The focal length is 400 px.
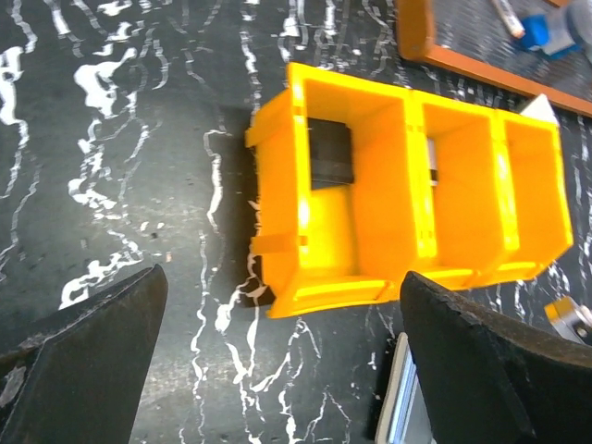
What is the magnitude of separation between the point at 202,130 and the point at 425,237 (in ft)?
0.648

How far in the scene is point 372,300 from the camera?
13.64 inches

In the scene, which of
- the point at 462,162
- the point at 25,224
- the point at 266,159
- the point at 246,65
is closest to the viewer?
the point at 25,224

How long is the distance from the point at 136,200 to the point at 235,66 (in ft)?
0.474

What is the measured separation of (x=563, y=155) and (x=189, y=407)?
64.6 centimetres

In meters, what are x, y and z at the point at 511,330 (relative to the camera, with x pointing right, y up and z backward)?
(0.047, -0.024, -0.087)

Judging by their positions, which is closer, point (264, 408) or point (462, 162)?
point (264, 408)

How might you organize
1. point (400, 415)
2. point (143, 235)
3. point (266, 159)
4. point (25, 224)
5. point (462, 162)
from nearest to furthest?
point (25, 224) < point (143, 235) < point (266, 159) < point (400, 415) < point (462, 162)

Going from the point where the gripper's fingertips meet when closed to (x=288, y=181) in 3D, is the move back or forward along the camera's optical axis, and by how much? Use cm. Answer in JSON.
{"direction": "forward", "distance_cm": 13.0}

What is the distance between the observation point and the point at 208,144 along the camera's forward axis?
32.0cm

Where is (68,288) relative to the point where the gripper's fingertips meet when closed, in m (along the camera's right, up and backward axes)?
(-0.143, -0.024, -0.108)

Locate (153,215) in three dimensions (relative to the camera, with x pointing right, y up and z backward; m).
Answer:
(-0.105, 0.005, -0.291)

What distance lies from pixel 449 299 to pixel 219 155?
9.85 inches

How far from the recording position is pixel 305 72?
0.277m

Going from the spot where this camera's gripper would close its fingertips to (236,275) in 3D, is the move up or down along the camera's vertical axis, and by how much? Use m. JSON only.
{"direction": "down", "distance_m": 0.023}

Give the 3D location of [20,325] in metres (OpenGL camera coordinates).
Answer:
(-0.171, -0.064, -0.241)

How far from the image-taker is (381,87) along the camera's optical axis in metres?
0.317

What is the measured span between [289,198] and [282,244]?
33mm

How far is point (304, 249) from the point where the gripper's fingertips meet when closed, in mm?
114

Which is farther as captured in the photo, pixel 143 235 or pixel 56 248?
pixel 143 235

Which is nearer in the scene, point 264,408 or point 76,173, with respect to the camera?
point 76,173

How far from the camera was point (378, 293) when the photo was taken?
0.344m

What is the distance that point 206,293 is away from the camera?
0.305 m

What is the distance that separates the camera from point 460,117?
38.9cm

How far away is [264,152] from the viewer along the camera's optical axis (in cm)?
32.2

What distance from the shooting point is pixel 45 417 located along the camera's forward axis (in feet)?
0.243

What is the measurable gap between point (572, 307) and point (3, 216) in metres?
0.422
